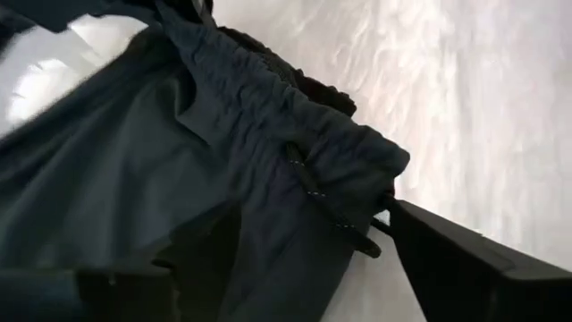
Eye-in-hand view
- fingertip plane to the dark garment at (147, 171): 9.7 cm.
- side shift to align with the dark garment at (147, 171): Left: 11.2 cm.
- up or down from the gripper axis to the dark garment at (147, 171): Down.
